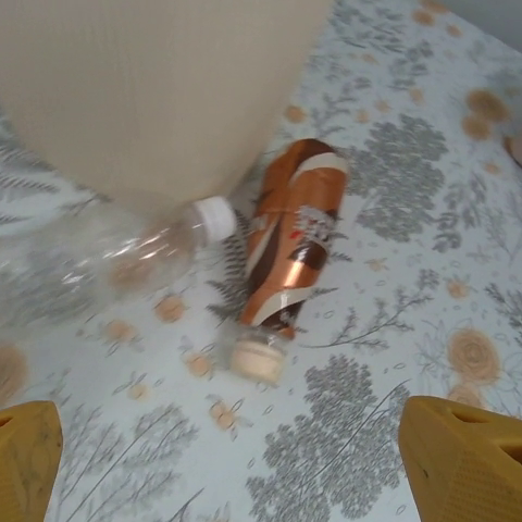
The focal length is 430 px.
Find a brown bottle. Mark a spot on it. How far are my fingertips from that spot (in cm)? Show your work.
Where the fingertips would meet: at (230, 420), depth: about 9.3 cm
Brown bottle: at (291, 245), depth: about 26.7 cm
Forward = object depth - fingertip depth = 26.7 - 9.3 = 17.4 cm
Right of the fingertips: about 4.2 cm
Down from the fingertips: about -4.5 cm
Straight-line distance = sqrt(forward^2 + right^2 + down^2) = sqrt(17.4^2 + 4.2^2 + (-4.5)^2) = 18.5 cm
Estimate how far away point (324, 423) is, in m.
0.27
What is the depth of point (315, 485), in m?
0.25
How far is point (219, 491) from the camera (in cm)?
24.6
